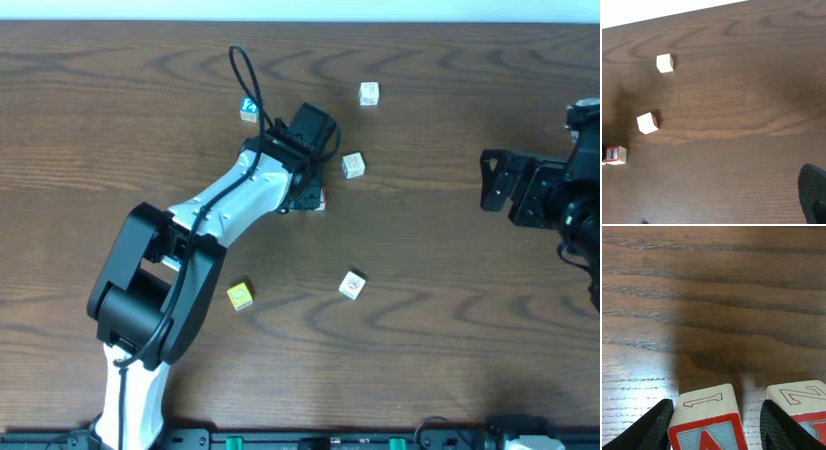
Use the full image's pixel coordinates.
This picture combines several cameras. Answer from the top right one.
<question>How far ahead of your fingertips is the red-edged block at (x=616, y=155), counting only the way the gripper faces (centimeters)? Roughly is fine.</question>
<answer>26 cm.</answer>
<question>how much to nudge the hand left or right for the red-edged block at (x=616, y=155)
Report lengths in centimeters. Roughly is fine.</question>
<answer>Left 14 cm.</answer>
